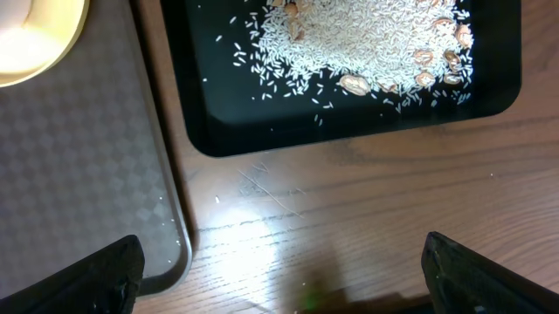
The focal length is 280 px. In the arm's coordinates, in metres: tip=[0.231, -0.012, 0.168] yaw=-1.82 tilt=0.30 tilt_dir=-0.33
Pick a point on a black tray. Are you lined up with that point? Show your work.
Black tray: pixel (238, 125)
Spot straight below the gripper: (273, 167)
Offset right in the picture ≈ -0.033 m
Offset up in the picture ≈ 0.040 m
Picture right, in the arm's axes = (cos(yaw), sin(yaw)) = (cos(-1.82), sin(-1.82)) = (-0.247, -0.969)
Picture up, in the arm's axes = (-sin(yaw), cos(yaw)) = (0.969, -0.247)
Move = offset right × picture right + offset up × picture up = -0.033 × (-0.247, -0.969) + 0.040 × (0.969, -0.247) = (0.047, 0.022) m
Goal = tip + move = (0.231, -0.012) + (0.047, 0.022) = (0.278, 0.010) m
Length of the move = √(0.047² + 0.022²) = 0.052 m
Lined up (within 0.02 m)? 0.052 ≥ 0.02, so no
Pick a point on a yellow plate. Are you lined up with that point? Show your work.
Yellow plate: pixel (37, 42)
Spot straight below the gripper: (273, 167)
Offset right in the picture ≈ -0.207 m
Offset up in the picture ≈ 0.111 m
Picture right, in the arm's axes = (cos(yaw), sin(yaw)) = (cos(-1.82), sin(-1.82)) = (-0.247, -0.969)
Picture up, in the arm's axes = (-sin(yaw), cos(yaw)) = (0.969, -0.247)
Move = offset right × picture right + offset up × picture up = -0.207 × (-0.247, -0.969) + 0.111 × (0.969, -0.247) = (0.159, 0.173) m
Goal = tip + move = (0.231, -0.012) + (0.159, 0.173) = (0.390, 0.161) m
Length of the move = √(0.159² + 0.173²) = 0.235 m
Lined up (within 0.02 m)? 0.235 ≥ 0.02, so no
